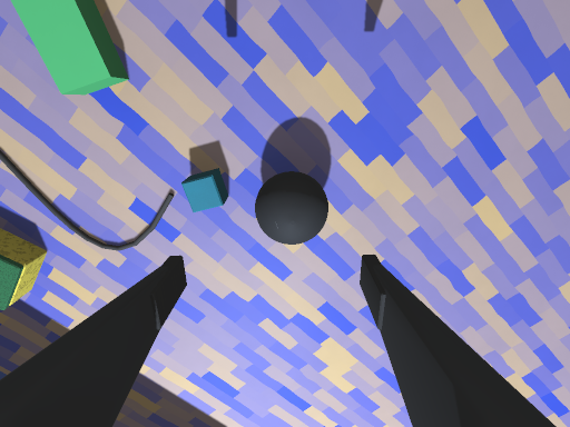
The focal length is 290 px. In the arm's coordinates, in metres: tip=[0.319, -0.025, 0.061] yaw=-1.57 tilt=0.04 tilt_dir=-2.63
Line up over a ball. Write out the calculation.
Ball: at (292, 208)
Going straight down, the gripper lands at: (276, 213)
Error right in the image ≈ 0.012 m
Error up in the image ≈ 0.005 m
Image right, in the arm's axes = (cos(yaw), sin(yaw)) = (cos(-1.57), sin(-1.57)) = (0.001, -1.000)
Image up, in the arm's axes = (-sin(yaw), cos(yaw)) = (1.000, 0.001)
Move = error right × image right + error up × image up = 0.012 × (0.001, -1.000) + 0.005 × (1.000, 0.001) = (0.005, -0.012) m
Goal = tip + move = (0.319, -0.025) + (0.005, -0.012) = (0.324, -0.037) m
Length of the move = √(0.005² + (-0.012)²) = 0.013 m
Already lined up (within 0.02 m)? 0.013 < 0.02, so yes
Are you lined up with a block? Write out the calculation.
Block: at (205, 190)
Going straight down, the gripper lands at: (276, 213)
Error right in the image ≈ -0.063 m
Error up in the image ≈ 0.010 m
Image right, in the arm's axes = (cos(yaw), sin(yaw)) = (cos(-1.57), sin(-1.57)) = (0.001, -1.000)
Image up, in the arm's axes = (-sin(yaw), cos(yaw)) = (1.000, 0.001)
Move = error right × image right + error up × image up = -0.063 × (0.001, -1.000) + 0.010 × (1.000, 0.001) = (0.010, 0.063) m
Goal = tip + move = (0.319, -0.025) + (0.010, 0.063) = (0.329, 0.038) m
Length of the move = √(0.010² + 0.063²) = 0.064 m
Lined up (within 0.02 m)? 0.064 ≥ 0.02, so no
